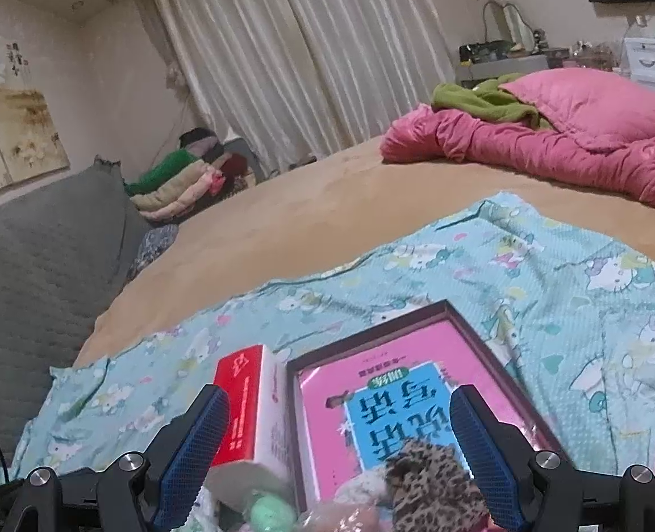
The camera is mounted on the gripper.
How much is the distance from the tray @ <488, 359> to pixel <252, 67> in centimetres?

286.7 centimetres

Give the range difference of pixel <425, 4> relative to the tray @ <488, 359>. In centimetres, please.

210.6 centimetres

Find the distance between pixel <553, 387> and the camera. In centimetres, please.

28.2 centimetres

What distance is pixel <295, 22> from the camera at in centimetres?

239.4 centimetres

